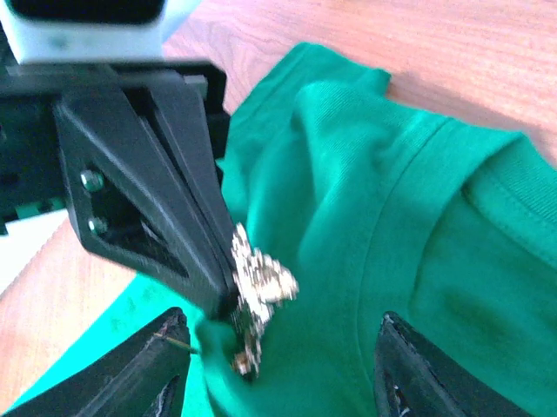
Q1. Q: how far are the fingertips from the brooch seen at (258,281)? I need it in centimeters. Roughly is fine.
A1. About 2 cm

